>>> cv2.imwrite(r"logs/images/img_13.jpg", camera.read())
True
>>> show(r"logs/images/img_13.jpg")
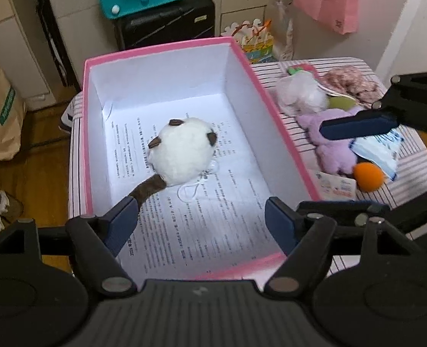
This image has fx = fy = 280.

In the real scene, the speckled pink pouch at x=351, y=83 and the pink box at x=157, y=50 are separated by 0.316 meters, point to point.
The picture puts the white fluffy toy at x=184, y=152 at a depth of 0.316 meters.
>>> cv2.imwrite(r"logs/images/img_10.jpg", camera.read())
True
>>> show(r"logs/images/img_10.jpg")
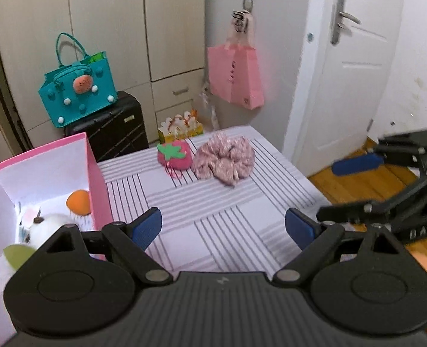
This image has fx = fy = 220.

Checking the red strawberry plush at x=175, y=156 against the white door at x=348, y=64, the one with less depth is the red strawberry plush.
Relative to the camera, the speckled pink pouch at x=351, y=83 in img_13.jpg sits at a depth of 0.419 meters.
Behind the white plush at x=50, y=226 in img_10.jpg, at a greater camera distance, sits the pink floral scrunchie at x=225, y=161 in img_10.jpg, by 0.153 meters.
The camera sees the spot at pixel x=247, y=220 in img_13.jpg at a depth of 0.341 meters.
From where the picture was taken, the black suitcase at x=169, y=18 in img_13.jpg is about 0.816 meters away.
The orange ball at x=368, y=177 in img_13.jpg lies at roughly 0.351 meters from the camera.
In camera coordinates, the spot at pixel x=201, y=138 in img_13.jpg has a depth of 0.317 meters.
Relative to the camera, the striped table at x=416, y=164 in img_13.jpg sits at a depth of 0.400 meters.
